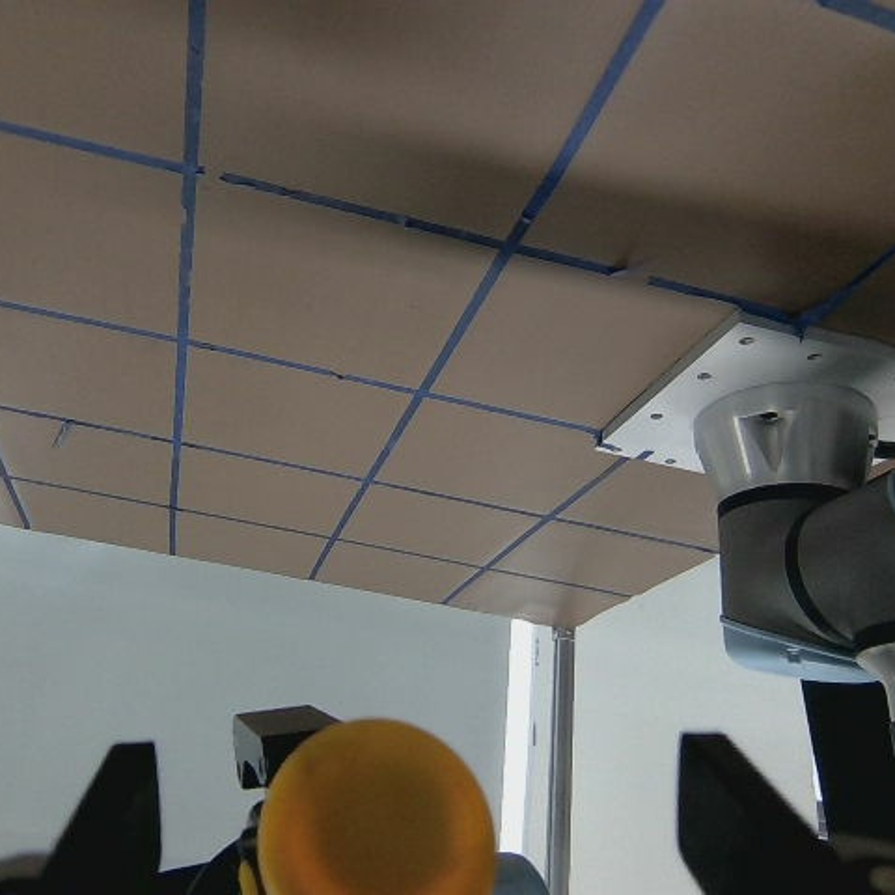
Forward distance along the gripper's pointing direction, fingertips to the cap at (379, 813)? 0.4 in.
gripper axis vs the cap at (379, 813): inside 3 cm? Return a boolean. True
